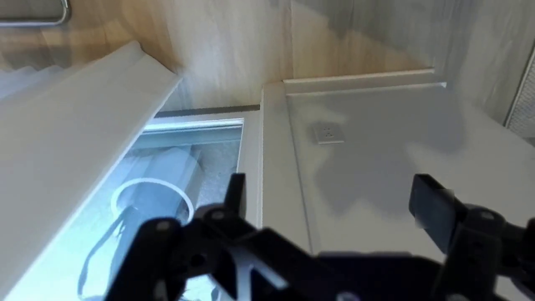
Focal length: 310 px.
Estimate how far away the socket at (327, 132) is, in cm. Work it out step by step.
Actual size ≈ 8.0 cm
Edge pixels: (313, 132), (342, 132)
Size in the image = 342 − 313 = 29 px
Distance = focal length × actual size / size in the image = 310 × 8.0 / 29 = 85.5 cm
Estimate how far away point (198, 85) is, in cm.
123.5
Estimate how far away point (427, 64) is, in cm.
120.3
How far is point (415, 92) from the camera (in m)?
1.07
